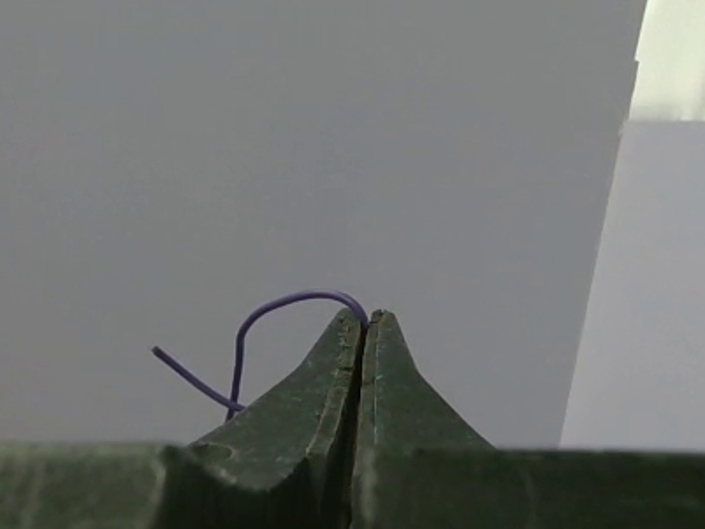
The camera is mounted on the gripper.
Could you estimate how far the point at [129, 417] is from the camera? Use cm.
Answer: Approximately 68.2 centimeters
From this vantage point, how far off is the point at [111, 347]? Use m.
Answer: Approximately 0.662 meters
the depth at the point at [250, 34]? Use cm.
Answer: Approximately 59.2 centimeters
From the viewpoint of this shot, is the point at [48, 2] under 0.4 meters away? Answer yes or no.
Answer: No
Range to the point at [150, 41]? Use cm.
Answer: Approximately 58.7 centimeters
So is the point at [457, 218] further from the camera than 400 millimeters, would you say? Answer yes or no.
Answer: Yes
